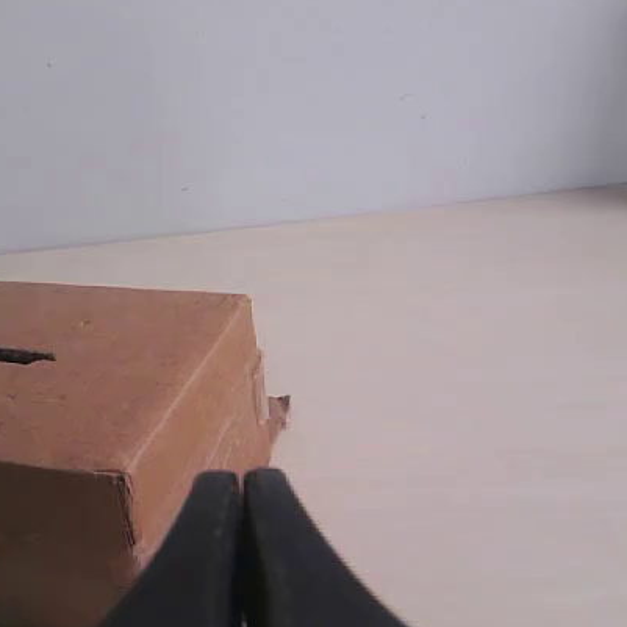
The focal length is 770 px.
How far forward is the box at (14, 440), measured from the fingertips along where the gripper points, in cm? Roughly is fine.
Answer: I'd say 17 cm.
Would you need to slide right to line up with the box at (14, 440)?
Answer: nope
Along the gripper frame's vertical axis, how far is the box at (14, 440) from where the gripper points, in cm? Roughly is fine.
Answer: The gripper should go 8 cm down.
